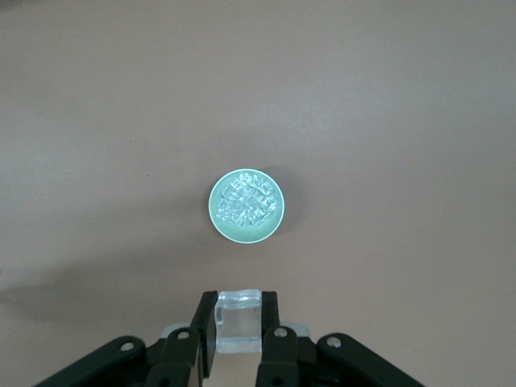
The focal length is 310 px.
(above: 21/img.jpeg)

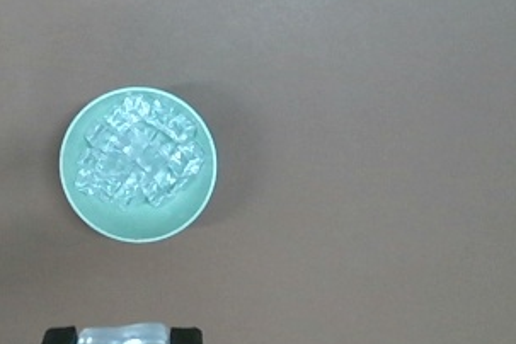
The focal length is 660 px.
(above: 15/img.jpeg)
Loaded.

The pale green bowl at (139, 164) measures 13.4 centimetres across.
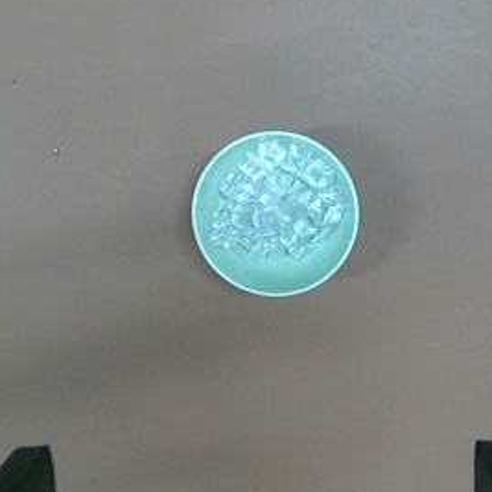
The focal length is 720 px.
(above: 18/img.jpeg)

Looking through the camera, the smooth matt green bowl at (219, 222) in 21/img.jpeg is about 56.5 centimetres away.
